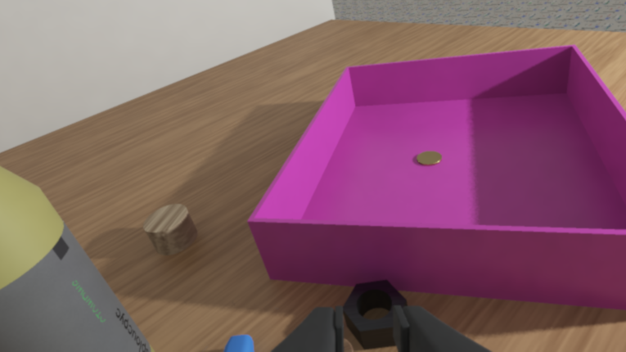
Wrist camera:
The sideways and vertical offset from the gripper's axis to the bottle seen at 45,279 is 13 cm to the left and 0 cm up.
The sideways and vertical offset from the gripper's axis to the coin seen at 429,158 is 8 cm to the right and 5 cm up.
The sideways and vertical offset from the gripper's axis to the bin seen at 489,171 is 12 cm to the right and 4 cm up.
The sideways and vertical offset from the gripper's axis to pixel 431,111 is 10 cm to the right and 10 cm up.
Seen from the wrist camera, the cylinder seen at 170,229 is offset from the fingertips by 14 cm to the left.
